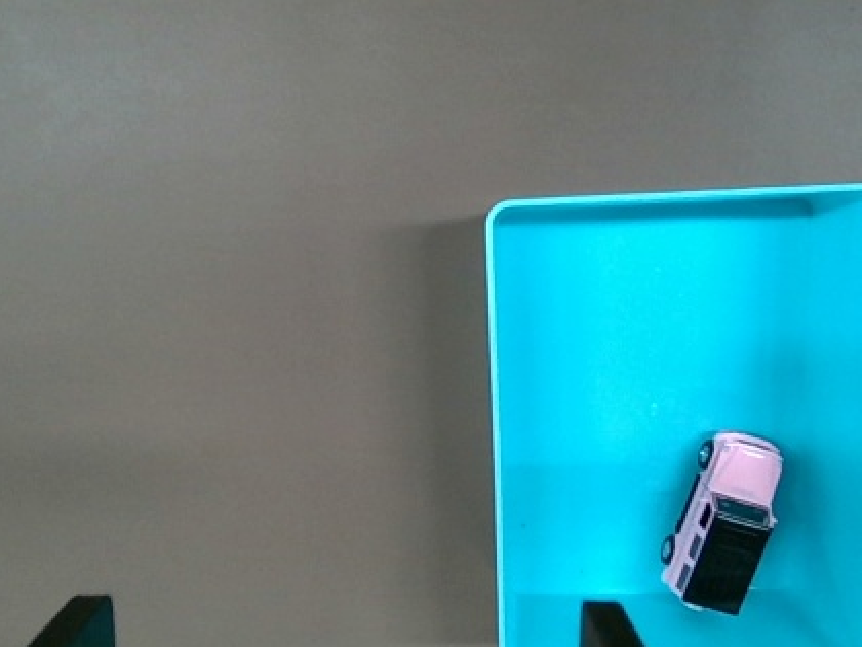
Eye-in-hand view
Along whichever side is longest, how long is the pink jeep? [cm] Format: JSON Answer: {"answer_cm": 12.5}
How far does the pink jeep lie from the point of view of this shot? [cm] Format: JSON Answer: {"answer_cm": 54.4}
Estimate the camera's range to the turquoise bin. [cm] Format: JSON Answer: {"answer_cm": 56.9}
